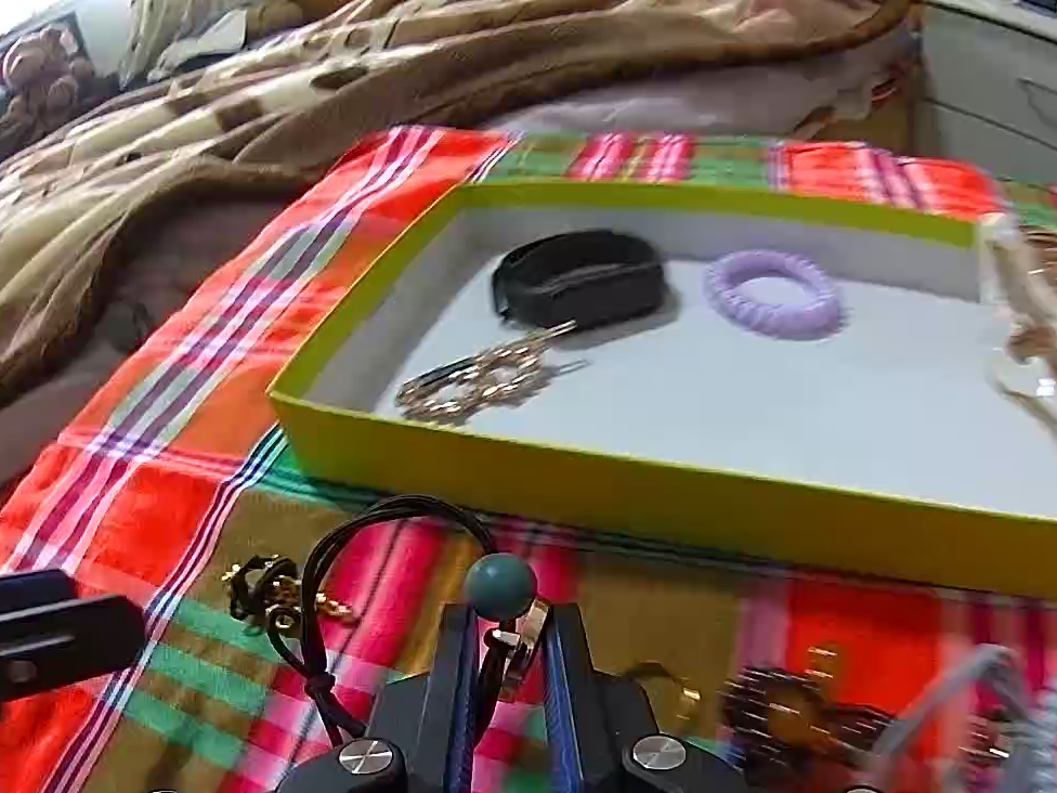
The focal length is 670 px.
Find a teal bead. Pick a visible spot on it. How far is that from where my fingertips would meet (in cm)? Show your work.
Where the fingertips would meet: pixel (508, 643), depth: about 12.9 cm
Teal bead: pixel (498, 584), depth: about 11.8 cm
Forward = object depth - fingertip depth = 11.8 - 12.9 = -1.1 cm
Right of the fingertips: about -0.2 cm
Down from the fingertips: about -1.4 cm
Total distance = sqrt(forward^2 + right^2 + down^2) = sqrt((-1.1)^2 + (-0.2)^2 + (-1.4)^2) = 1.8 cm
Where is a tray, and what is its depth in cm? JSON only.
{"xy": [872, 447], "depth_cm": 17.5}
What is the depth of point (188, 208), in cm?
43.7
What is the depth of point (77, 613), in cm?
12.8
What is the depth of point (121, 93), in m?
1.666
